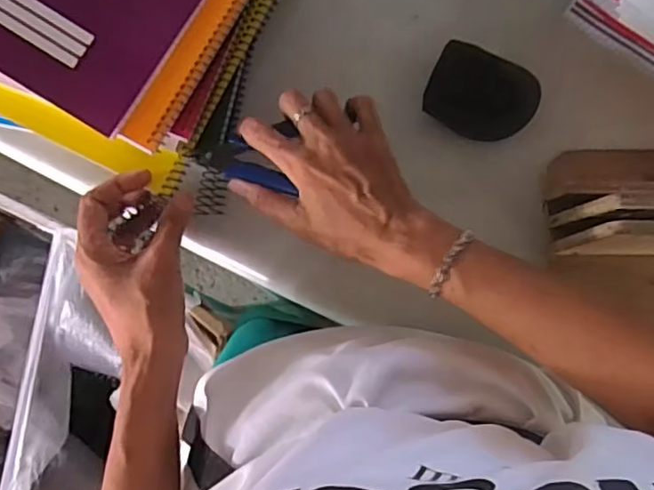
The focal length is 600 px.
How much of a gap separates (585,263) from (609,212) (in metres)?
0.10

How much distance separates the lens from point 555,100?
1.545 feet

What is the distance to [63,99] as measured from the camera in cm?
41.8

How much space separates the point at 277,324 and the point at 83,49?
277 millimetres

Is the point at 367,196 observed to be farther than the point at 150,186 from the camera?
No

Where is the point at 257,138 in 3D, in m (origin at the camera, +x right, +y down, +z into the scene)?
(-0.046, -0.072, 0.418)

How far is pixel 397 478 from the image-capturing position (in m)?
0.24

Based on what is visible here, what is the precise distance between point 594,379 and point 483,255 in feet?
0.33

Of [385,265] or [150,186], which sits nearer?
[385,265]

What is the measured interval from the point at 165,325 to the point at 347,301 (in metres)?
0.14

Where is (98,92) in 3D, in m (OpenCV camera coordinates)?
(-0.149, -0.100, 0.421)

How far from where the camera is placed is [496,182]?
48.1 cm

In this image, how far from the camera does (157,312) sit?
0.40m

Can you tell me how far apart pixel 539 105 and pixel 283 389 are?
298 millimetres

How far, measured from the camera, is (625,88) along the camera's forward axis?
0.48m

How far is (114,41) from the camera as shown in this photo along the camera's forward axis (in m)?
0.42

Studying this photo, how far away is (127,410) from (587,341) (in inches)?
10.86

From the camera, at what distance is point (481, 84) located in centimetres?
46.7

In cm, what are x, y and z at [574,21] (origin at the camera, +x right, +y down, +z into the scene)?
(20.5, -18.4, 48.8)

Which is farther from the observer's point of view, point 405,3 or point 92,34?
point 405,3

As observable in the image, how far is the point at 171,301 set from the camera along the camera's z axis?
40.4 cm
